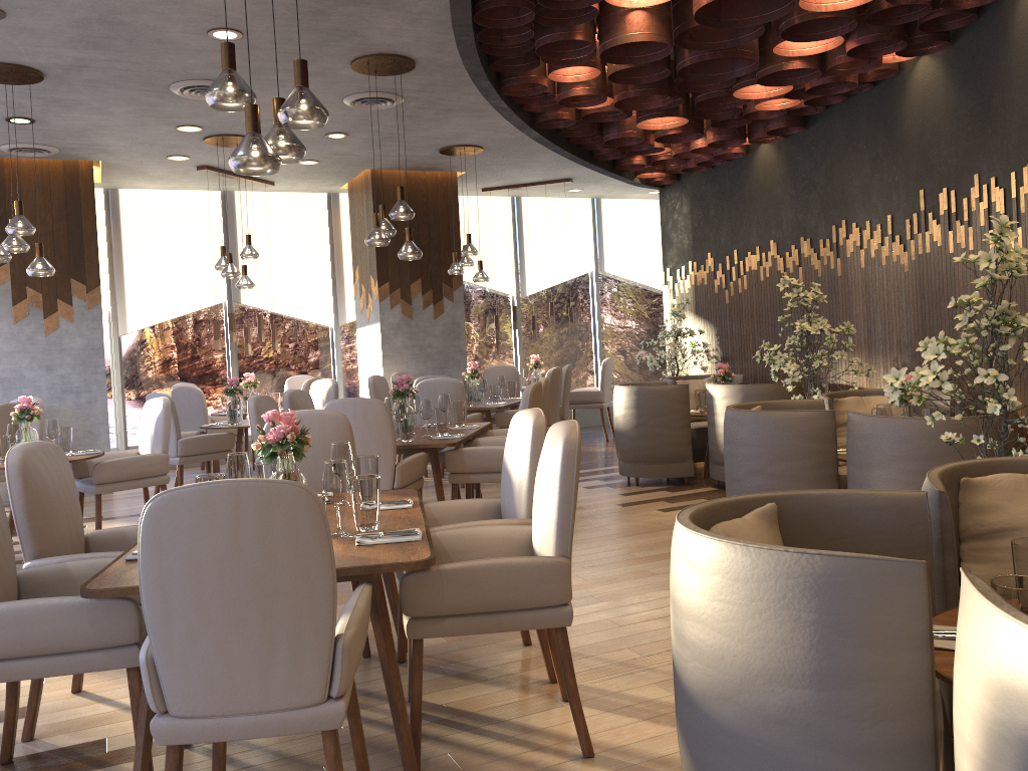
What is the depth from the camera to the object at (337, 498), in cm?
288.4
